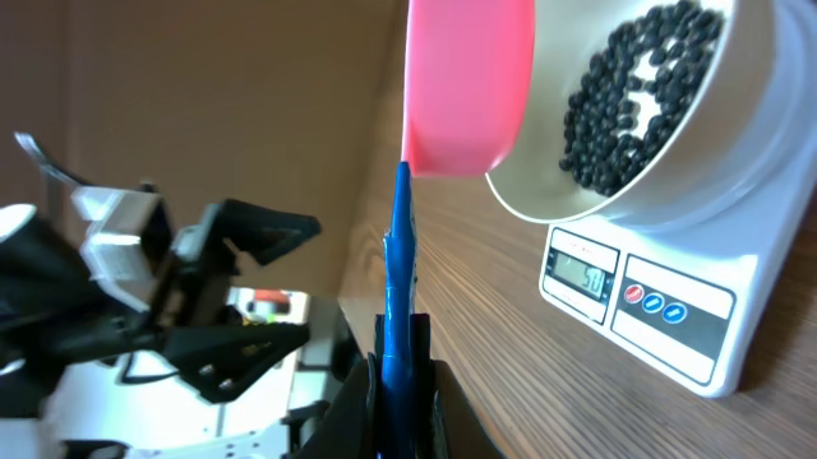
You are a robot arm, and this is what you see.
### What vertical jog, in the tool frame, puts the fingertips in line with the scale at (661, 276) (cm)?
down: 5.5 cm

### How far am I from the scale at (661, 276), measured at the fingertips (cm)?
21.2 cm

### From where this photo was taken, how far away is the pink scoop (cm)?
11.1 cm

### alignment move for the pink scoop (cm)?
right: 1.7 cm, then up: 7.2 cm

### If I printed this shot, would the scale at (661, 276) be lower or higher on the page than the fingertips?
higher

